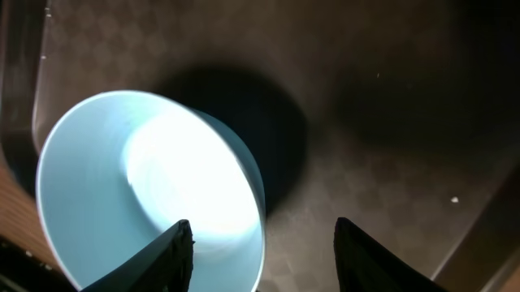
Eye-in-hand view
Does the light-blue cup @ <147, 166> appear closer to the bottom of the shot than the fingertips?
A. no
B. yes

A

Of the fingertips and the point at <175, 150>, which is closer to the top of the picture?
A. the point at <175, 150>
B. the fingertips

A

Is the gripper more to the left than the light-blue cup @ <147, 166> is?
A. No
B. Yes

A

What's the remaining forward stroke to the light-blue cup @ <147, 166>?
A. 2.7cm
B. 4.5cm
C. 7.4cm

C

